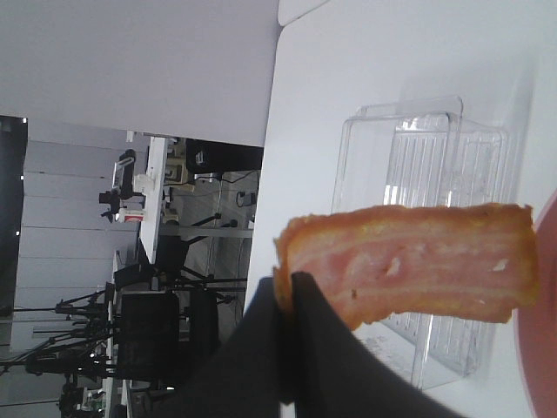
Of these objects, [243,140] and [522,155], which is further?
[243,140]

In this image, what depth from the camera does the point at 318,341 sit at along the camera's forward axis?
0.083 m

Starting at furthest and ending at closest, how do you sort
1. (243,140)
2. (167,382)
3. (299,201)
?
(167,382) → (243,140) → (299,201)

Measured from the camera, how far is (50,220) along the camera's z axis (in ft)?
12.203

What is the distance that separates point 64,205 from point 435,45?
3.927 m

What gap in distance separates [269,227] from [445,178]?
0.411m

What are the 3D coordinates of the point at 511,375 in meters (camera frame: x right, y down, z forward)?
(0.142, 0.112, 0.268)

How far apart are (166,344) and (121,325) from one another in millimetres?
292

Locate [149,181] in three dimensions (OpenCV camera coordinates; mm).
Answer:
(-734, -63, 2481)

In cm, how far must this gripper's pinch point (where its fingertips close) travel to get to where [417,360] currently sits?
20.1

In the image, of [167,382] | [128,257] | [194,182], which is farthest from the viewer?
[194,182]

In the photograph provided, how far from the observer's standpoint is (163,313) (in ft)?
8.835

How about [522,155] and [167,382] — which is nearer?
[522,155]

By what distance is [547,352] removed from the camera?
225 millimetres

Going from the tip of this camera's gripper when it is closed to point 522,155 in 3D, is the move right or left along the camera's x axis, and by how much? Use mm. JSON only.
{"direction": "right", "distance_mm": 149}

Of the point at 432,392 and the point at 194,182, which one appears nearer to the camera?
the point at 432,392

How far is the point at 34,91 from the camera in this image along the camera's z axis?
1.949 ft

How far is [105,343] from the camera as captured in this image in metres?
2.817

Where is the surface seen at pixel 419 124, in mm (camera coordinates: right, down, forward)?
(120, -57, 369)

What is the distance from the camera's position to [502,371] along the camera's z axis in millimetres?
274

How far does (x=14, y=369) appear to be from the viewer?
10.477 ft

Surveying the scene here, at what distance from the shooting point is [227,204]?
3.430 m

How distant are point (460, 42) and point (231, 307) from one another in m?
2.725

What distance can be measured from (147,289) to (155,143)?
1084mm

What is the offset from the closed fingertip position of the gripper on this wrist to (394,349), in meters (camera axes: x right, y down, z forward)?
(0.088, 0.087, 0.235)

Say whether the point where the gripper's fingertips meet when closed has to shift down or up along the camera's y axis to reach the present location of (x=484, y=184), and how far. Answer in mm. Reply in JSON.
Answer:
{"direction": "up", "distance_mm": 45}

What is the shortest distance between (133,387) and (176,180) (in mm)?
1363
